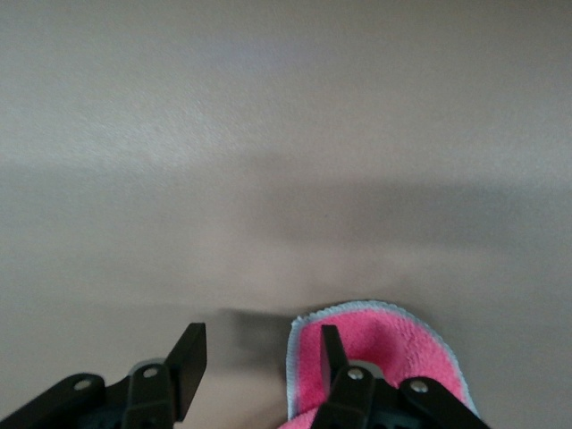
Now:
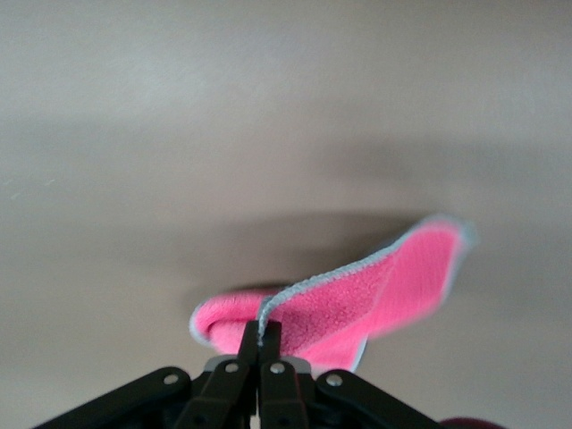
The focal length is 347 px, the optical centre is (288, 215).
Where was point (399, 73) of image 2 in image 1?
[395, 136]
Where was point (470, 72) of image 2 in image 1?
[503, 135]
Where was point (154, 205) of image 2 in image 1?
[15, 336]
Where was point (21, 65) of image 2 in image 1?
out of view
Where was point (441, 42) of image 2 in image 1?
[457, 91]
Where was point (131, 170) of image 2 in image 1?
out of view
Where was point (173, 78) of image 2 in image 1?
[46, 143]
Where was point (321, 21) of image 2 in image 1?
[271, 59]
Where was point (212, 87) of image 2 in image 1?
[106, 156]
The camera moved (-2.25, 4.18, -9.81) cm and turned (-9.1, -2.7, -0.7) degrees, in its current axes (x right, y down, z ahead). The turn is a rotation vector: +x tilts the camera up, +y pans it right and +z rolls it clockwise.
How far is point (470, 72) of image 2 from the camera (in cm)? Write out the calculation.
In image 1: (503, 135)
Lens distortion: small
With the camera's turn undone = (503, 135) rotated by (9.1, 2.7, 0.7) degrees = (540, 74)
Parallax in x = 540 − 470 = 70 px
Pixels from centre = 540 − 288 = 252 px
Depth = (focal length × move right − pixels from centre × move ahead) ÷ parallax = (347 × (-2.25) − 252 × (-9.81)) ÷ 70 = (-780.75 − (-2472.12)) ÷ 70 = 1691.37 ÷ 70 = 24.2 cm
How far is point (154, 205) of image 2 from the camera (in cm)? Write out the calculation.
In image 1: (15, 336)
Lens distortion: small
With the camera's turn undone = (15, 336) rotated by (9.1, 2.7, 0.7) degrees = (49, 271)
Parallax in x = 49 − 154 = -105 px
Pixels from centre = 49 − 288 = -239 px
Depth = (focal length × move right − pixels from centre × move ahead) ÷ parallax = (347 × (-2.25) − (-239) × (-9.81)) ÷ (-105) = (-780.75 − 2344.59) ÷ (-105) = -3125.34 ÷ (-105) = 29.8 cm
